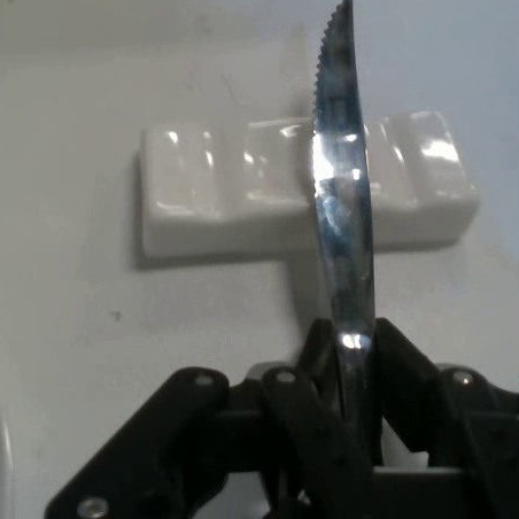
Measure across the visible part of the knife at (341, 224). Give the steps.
Actual size ≈ 1.5 cm
Opposite edges: (317, 226), (371, 222)
Size in the image = √((371 − 317)² + (226 − 222)²) = 54 px
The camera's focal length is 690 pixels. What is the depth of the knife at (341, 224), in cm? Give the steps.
Distance from the camera = focal length × actual size / size in the image = 690 × 1.5 / 54 = 19.2 cm
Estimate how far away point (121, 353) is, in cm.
20.1
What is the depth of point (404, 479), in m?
0.11
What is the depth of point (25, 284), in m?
0.21
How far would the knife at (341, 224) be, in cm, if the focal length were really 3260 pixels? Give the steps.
Distance from the camera = focal length × actual size / size in the image = 3260 × 1.5 / 54 = 90.6 cm
